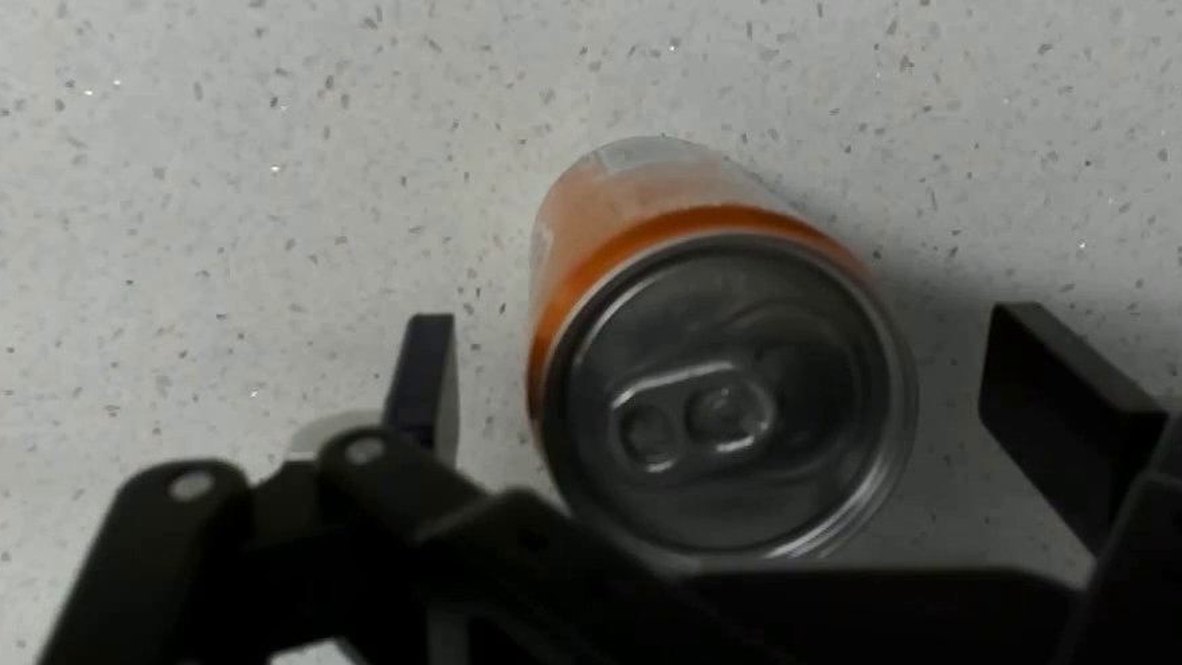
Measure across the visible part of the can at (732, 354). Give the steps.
True span ≈ 5.4 cm
Edge pixels: (529, 354), (907, 354)
Span in the image = 907 - 529 = 378 px
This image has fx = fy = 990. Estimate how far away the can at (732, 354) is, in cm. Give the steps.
Depth = focal length × true span / span in the image = 990 × 5.4 / 378 = 14.1 cm
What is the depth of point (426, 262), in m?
0.242
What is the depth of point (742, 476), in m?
0.144
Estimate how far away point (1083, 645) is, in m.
0.077
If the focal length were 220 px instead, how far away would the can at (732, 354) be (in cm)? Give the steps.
Depth = focal length × true span / span in the image = 220 × 5.4 / 378 = 3.1 cm
